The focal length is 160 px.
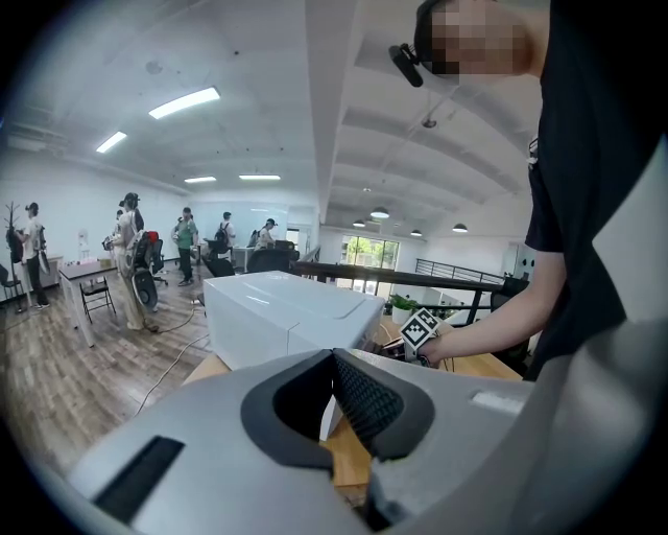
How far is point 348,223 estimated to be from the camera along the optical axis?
5.71m

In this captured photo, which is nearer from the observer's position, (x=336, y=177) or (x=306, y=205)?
(x=336, y=177)

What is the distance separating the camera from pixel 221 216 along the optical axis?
4.38 metres

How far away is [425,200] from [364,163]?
2524 mm

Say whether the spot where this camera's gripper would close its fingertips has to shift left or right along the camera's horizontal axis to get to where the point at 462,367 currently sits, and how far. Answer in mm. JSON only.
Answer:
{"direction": "right", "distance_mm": 549}

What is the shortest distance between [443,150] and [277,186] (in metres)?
4.60

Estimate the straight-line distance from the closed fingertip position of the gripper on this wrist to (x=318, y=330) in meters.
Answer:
0.14

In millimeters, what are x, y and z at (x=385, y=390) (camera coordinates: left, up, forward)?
(-24, -57, 62)

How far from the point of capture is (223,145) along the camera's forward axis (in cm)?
299.8

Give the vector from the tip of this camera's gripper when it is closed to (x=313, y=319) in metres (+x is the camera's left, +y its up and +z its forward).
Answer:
(0.044, -0.038, 0.168)

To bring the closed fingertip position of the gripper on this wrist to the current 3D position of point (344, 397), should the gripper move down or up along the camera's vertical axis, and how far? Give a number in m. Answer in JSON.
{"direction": "down", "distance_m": 0.032}

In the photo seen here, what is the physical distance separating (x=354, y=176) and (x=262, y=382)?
4.98 metres

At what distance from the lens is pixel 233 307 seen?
0.31 m

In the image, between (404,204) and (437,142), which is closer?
(437,142)

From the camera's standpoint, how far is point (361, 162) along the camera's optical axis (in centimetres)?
359.8

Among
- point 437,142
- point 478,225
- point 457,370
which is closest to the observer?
point 457,370

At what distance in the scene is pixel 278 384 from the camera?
6.3 cm

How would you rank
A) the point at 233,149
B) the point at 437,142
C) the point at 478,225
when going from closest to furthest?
the point at 437,142 < the point at 233,149 < the point at 478,225

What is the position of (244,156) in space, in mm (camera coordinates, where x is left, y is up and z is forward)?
(2532, 3220, 3611)

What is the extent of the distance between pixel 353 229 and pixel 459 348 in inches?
225.56

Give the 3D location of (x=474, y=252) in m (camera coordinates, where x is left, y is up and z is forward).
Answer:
(-4.614, 0.541, 4.172)

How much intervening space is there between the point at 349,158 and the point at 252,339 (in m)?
4.38

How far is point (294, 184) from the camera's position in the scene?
459.5 centimetres

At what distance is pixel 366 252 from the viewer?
5.80 metres

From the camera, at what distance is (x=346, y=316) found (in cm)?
30.6

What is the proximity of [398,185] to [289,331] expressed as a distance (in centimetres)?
533.1
